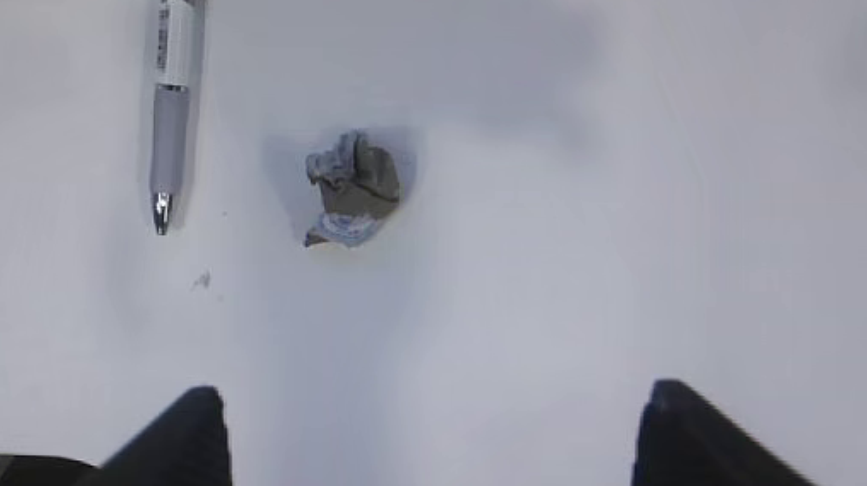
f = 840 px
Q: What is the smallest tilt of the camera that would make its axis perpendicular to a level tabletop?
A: roughly 8 degrees
